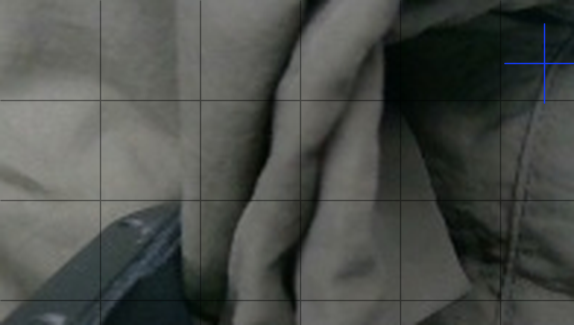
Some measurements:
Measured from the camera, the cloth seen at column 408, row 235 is 3.6in away.
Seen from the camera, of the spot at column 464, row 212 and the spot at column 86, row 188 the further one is the spot at column 86, row 188.
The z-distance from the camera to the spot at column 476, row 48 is 4.1in.
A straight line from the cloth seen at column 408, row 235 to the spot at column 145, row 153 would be 2.9in long.
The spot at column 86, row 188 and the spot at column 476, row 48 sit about 3.4in from each other.
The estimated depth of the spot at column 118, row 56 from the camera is 5.9in.
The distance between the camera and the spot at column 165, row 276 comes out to 3.5in.
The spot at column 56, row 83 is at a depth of 6.1in.
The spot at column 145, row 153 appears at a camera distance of 5.8in.
